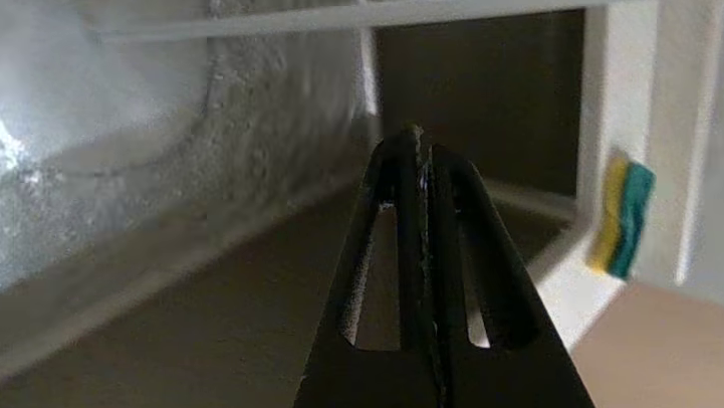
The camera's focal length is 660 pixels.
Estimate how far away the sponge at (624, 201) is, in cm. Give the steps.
Physical size ≈ 9.5 cm
Edge pixels: (607, 273), (634, 160)
Size in the image = √((634 − 607)² + (273 − 160)²) = 116 px
Depth = focal length × physical size / size in the image = 660 × 9.5 / 116 = 54.1 cm
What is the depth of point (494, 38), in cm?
53.1
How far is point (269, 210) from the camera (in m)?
0.585
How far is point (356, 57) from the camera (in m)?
0.635
